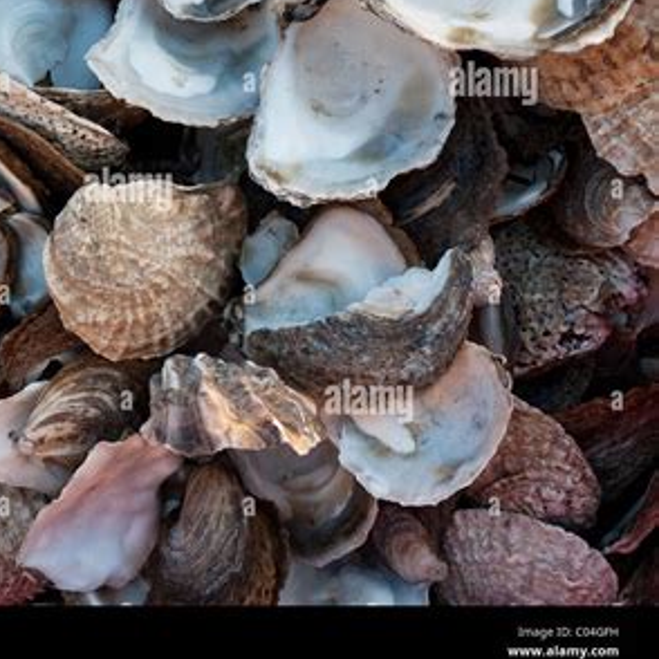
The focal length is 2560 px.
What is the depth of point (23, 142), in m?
0.937
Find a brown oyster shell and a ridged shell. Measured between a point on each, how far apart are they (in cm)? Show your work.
Brown oyster shell: at (373, 341), depth ≈ 88.1 cm
Ridged shell: at (144, 263), depth ≈ 90.4 cm
Difference across the image ≈ 8.3 cm
Depth difference = 90.4 - 88.1 = 2.3 cm
Total distance = √(difference across the image² + depth difference²) = √(8.3² + 2.3²) = 8.6 cm
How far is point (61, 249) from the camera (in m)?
0.899
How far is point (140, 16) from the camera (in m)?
0.926
